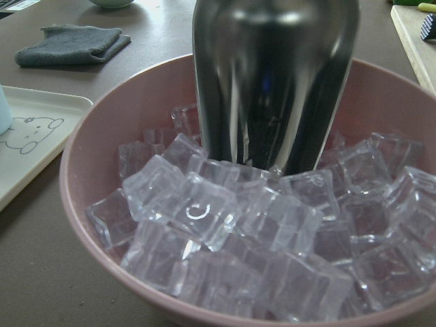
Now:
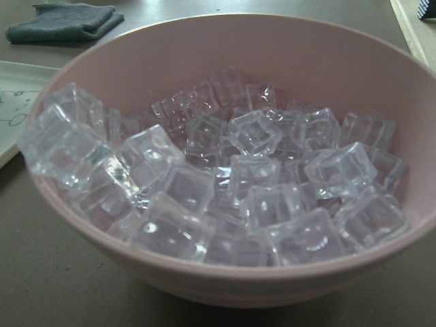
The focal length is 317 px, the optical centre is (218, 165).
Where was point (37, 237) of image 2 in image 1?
[51, 271]
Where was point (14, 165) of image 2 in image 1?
[26, 195]
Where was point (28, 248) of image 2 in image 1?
[42, 282]
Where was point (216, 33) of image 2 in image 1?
hidden
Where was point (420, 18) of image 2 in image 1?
[423, 39]
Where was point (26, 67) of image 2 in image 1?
[36, 93]
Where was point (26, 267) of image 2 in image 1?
[41, 302]
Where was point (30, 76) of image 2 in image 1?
[40, 102]
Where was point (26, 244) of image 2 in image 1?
[40, 278]
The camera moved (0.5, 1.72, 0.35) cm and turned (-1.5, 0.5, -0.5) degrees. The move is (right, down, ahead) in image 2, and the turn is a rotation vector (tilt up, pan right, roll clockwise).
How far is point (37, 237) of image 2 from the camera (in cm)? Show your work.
Match in image 1: (51, 271)
Lens distortion: small
Corrected for the turn = (51, 271) rotated by (1.5, -0.5, 0.5) degrees = (48, 261)
Disparity in y = 261 - 237 = 24 px
Pixels from centre = 261 - 165 = 96 px
Depth = (focal length * move down - pixels from centre * move ahead) / disparity = (317 * 1.72 - 96 * 0.35) / 24 = (545.24 - 33.6) / 24 = 511.64 / 24 = 21.3 cm
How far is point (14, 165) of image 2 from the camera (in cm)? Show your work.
Match in image 1: (26, 195)
Lens distortion: small
Corrected for the turn = (26, 195) rotated by (1.5, -0.5, 0.5) degrees = (22, 185)
Disparity in y = 185 - 165 = 20 px
Pixels from centre = 185 - 165 = 20 px
Depth = (focal length * move down - pixels from centre * move ahead) / disparity = (317 * 1.72 - 20 * 0.35) / 20 = (545.24 - 7) / 20 = 538.24 / 20 = 26.9 cm
